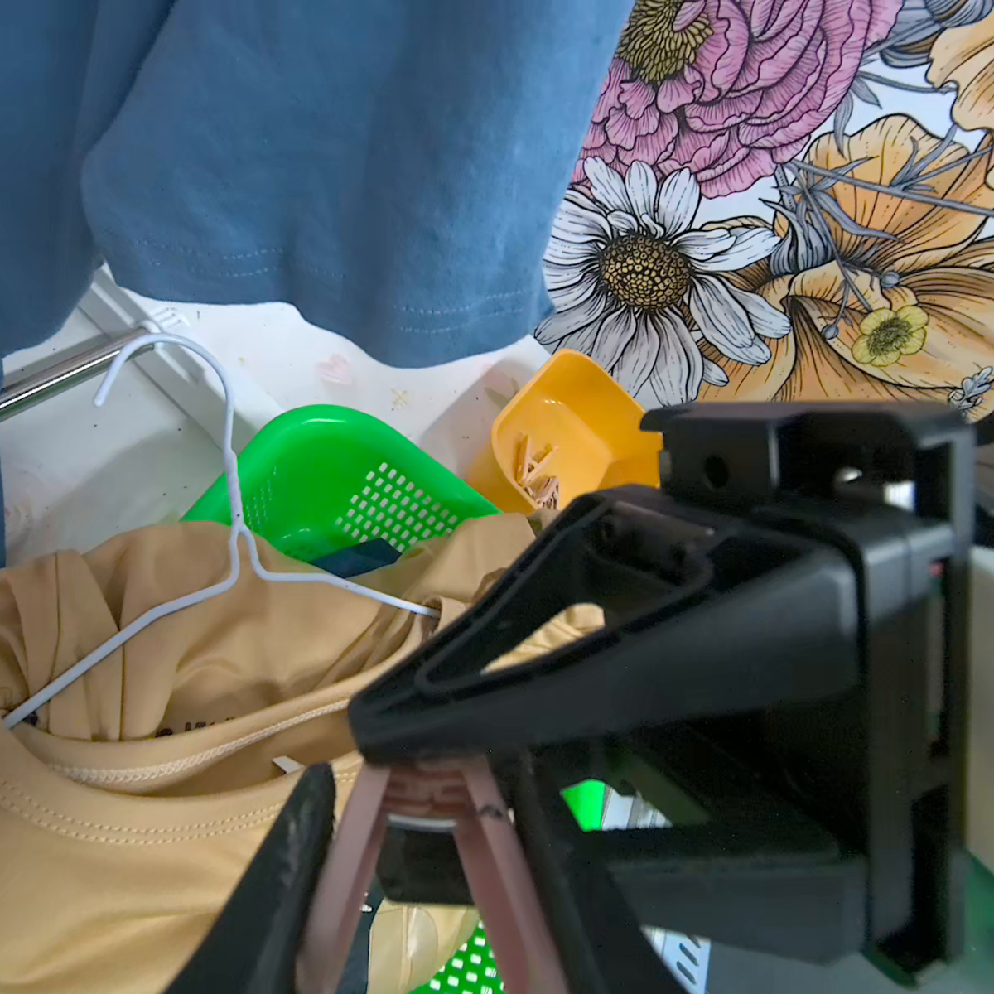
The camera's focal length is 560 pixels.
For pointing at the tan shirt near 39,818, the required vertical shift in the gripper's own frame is down.
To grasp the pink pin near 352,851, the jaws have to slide left.
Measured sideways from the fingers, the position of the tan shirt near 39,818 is 12.3 centimetres left.
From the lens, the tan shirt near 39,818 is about 17.5 centimetres away.
